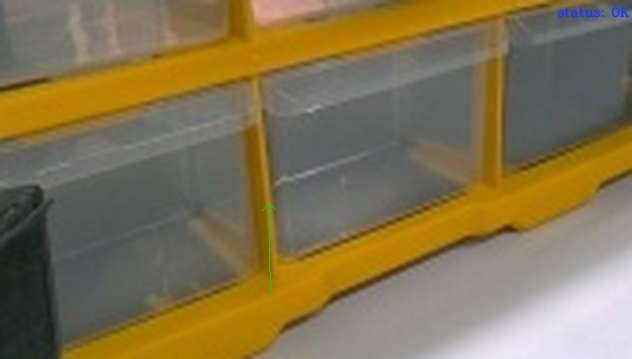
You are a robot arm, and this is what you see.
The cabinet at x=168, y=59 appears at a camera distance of 25 centimetres.
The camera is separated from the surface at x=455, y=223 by 35 centimetres.
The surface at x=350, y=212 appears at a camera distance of 33 centimetres.
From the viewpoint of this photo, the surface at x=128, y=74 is 25 centimetres away.
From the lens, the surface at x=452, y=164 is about 36 centimetres away.
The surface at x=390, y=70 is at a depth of 30 centimetres.
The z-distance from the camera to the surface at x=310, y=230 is 32 centimetres.
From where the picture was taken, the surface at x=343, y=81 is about 29 centimetres away.
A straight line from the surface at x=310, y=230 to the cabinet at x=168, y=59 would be 10 centimetres long.
